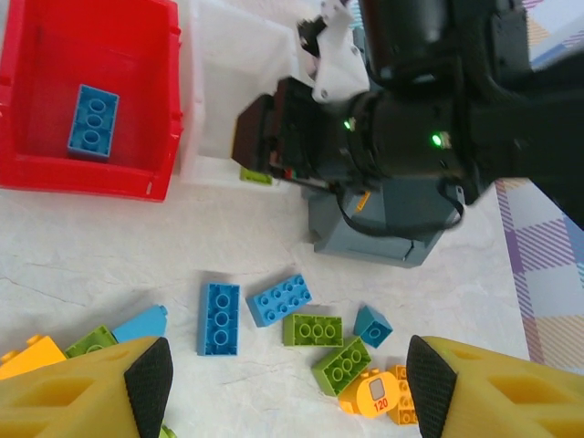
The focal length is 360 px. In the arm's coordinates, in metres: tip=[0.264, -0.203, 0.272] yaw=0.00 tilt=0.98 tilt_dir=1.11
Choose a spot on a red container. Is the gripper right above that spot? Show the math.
Red container: at (138, 173)
Where the gripper would land: (115, 362)
Error right in the image ≈ -0.014 m (measured parallel to the ground, though from here the point appears right of the landing spot)
Error up in the image ≈ 0.145 m
Image right, in the arm's axes = (cos(yaw), sin(yaw)) = (cos(0.00), sin(0.00)) = (1.000, 0.000)
Image up, in the arm's axes = (-sin(yaw), cos(yaw)) = (0.000, 1.000)
Move = error right × image right + error up × image up = -0.014 × (1.000, 0.000) + 0.145 × (0.000, 1.000) = (-0.014, 0.145) m
New position = tip + move = (0.264, -0.203) + (-0.014, 0.145) = (0.250, -0.058) m
Distance to move = √((-0.014)² + 0.145²) = 0.146 m
Lined up (within 0.02 m)? 0.146 ≥ 0.02, so no
